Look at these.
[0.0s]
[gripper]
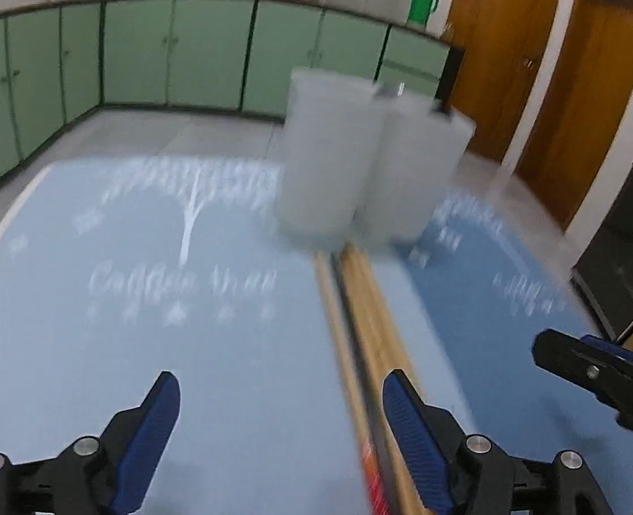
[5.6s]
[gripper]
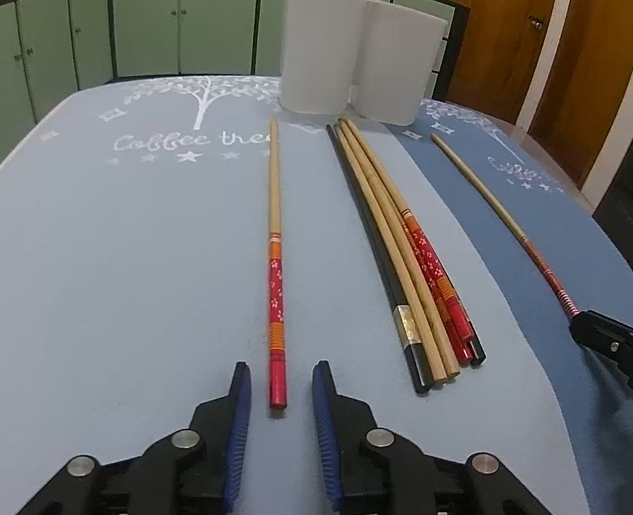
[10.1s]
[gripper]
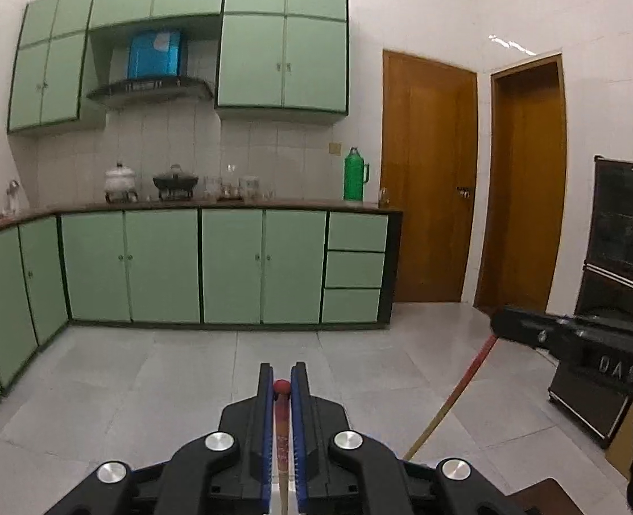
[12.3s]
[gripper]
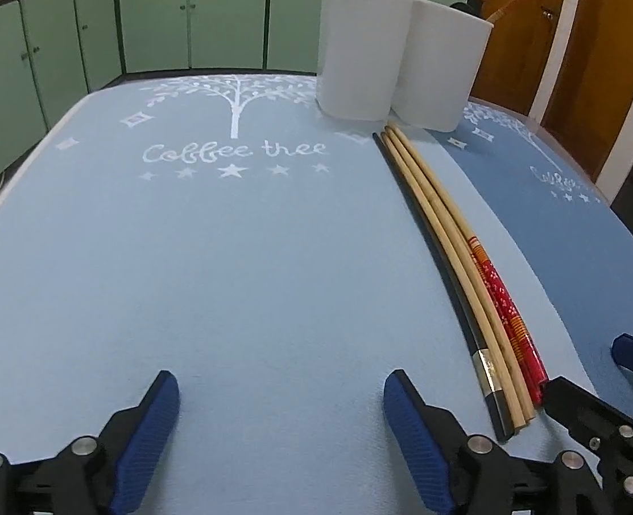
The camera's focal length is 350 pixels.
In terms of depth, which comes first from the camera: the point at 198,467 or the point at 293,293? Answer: The point at 198,467.
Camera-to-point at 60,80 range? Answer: 118.0 cm.
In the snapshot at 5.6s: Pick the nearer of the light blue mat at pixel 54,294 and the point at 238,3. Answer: The light blue mat at pixel 54,294.
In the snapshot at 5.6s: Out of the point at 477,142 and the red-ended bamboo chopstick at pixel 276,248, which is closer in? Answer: The red-ended bamboo chopstick at pixel 276,248.
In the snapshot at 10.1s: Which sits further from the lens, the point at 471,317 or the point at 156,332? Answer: The point at 471,317.
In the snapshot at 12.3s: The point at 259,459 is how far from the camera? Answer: 10.0 cm.
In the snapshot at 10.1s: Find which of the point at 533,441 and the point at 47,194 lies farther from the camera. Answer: The point at 47,194.
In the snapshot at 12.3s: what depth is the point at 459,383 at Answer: 13.0 cm.
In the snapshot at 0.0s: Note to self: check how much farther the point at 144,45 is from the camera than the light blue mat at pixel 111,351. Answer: 142.7 cm.
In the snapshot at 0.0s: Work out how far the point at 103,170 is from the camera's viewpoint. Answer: 30.5 cm.
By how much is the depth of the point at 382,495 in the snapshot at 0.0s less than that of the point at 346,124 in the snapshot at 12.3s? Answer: 14.4 cm.
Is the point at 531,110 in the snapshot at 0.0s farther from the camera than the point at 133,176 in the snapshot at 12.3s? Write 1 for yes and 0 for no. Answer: 1
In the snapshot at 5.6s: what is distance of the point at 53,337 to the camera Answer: 11.4 cm.
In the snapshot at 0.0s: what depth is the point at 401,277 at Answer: 27.8 cm.
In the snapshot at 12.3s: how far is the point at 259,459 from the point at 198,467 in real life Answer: 2.1 cm.
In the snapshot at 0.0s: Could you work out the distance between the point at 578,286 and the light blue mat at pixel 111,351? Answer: 192.3 cm.
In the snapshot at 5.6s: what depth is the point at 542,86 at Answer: 214.6 cm.
